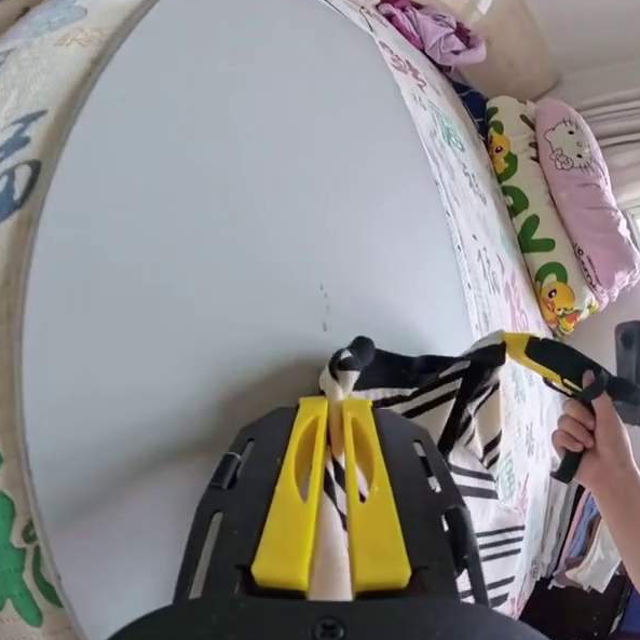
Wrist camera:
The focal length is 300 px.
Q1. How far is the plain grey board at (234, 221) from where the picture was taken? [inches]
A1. 7.3 inches

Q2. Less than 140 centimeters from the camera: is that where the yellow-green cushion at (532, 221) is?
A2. yes

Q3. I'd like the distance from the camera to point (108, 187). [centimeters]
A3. 14.0 centimeters

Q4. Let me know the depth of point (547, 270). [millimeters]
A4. 843 millimeters

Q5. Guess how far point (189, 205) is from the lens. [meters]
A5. 0.169 meters

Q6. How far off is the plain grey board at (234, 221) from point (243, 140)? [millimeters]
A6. 80 millimeters

